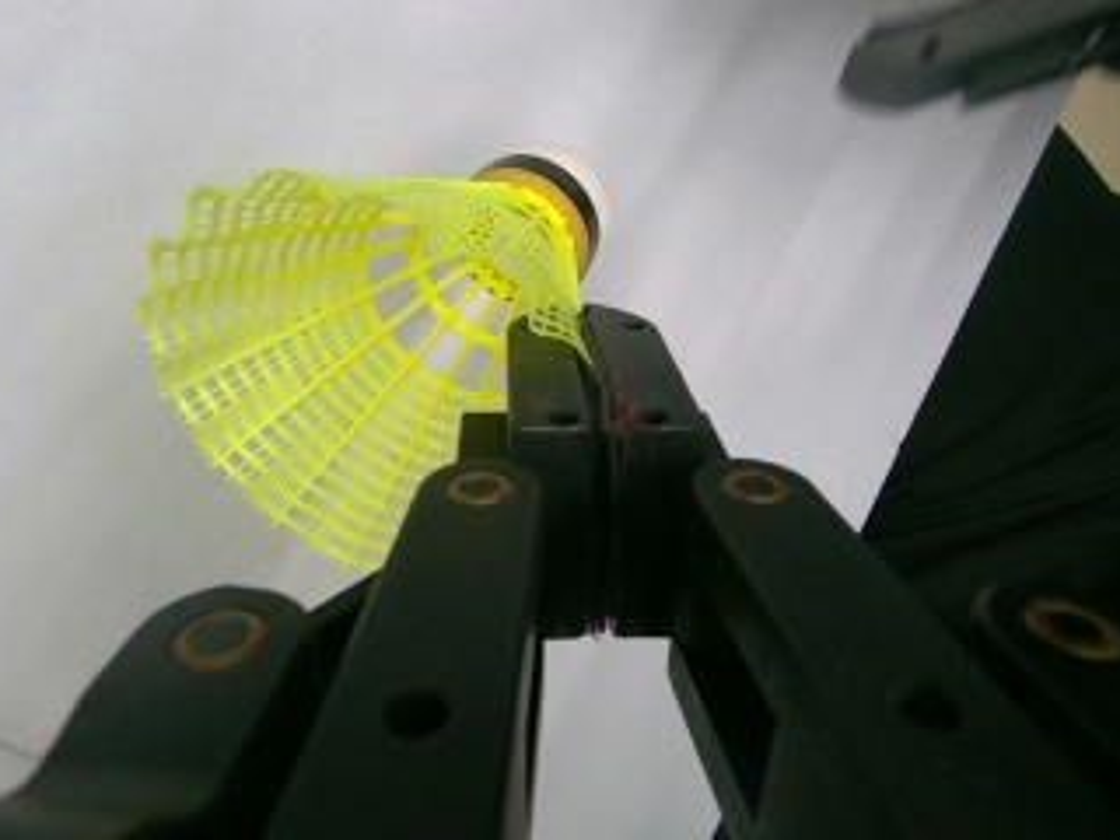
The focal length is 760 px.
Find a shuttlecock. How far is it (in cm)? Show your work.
Pixel: (334, 369)
Edges: (207, 453), (521, 154)
Apparent size = √((521 - 207)² + (453 - 154)²) = 434 px
True size ≈ 7.7 cm
Depth = focal length · true size / apparent size = 760 · 7.7 / 434 = 13.5 cm
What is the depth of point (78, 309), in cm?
15.9
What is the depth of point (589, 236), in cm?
14.4
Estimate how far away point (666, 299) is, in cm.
19.5
